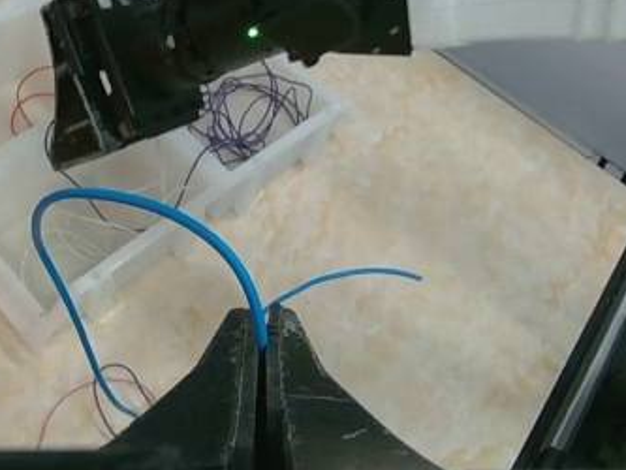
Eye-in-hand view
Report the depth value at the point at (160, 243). I'd say 22.0 in.
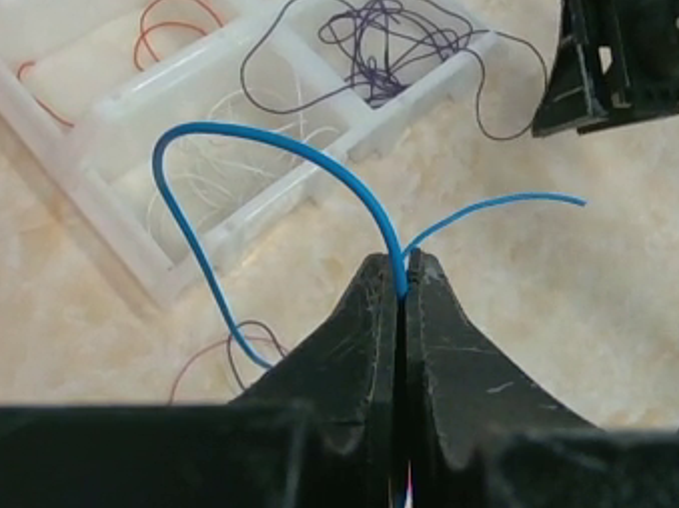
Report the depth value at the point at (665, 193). I'd say 26.2 in.
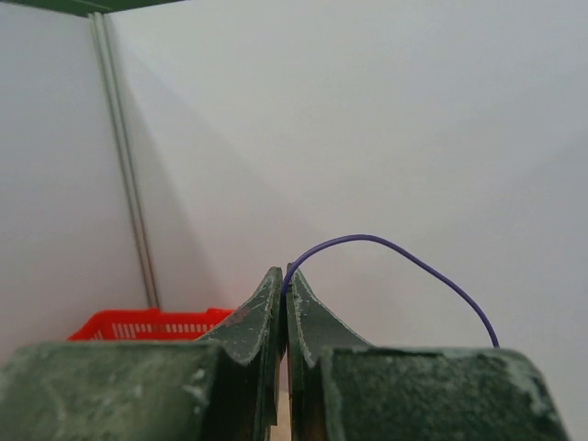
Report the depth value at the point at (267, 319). I'd say 3.6 in.
